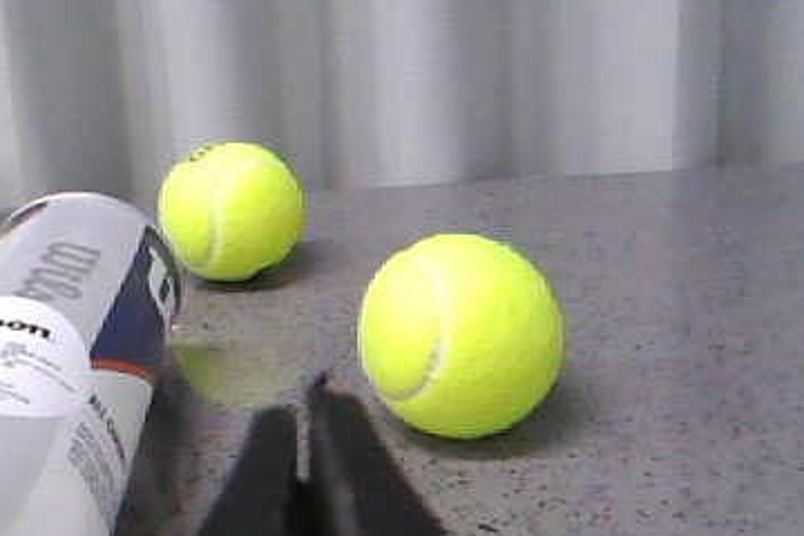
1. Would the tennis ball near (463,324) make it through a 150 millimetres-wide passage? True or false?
True.
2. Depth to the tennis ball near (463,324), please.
About 341 millimetres.
